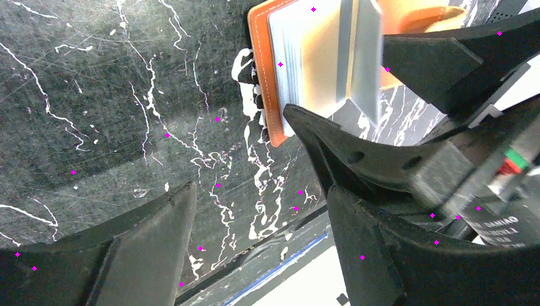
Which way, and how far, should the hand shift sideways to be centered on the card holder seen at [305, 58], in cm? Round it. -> right: 3 centimeters
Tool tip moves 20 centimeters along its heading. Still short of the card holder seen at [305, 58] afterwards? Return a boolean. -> false
